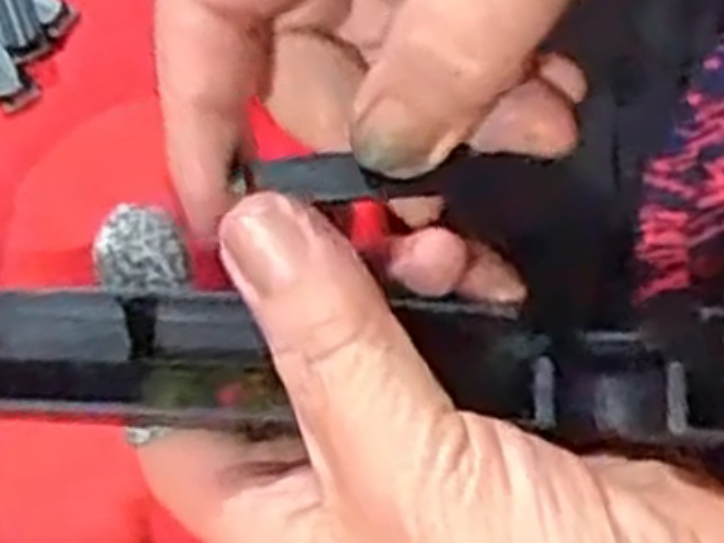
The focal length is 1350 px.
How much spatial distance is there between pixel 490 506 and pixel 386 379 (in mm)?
28

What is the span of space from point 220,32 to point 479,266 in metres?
0.068

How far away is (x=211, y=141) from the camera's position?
24.8 centimetres

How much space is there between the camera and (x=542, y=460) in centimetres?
23.5

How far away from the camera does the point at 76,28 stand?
0.360 metres

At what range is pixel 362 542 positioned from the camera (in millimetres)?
233

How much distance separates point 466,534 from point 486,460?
13mm

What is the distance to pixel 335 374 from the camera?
0.770 feet

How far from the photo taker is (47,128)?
1.149 ft

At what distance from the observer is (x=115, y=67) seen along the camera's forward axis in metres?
0.355

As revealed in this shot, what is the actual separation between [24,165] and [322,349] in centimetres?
14.1

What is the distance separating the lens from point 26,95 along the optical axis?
13.92 inches

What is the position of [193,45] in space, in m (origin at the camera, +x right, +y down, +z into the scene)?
(-0.030, -0.041, 0.242)

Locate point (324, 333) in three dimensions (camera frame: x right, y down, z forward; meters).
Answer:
(-0.007, 0.011, 0.237)

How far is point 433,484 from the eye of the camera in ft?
0.748

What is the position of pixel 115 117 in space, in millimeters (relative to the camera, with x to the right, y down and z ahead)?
(-64, -40, 350)
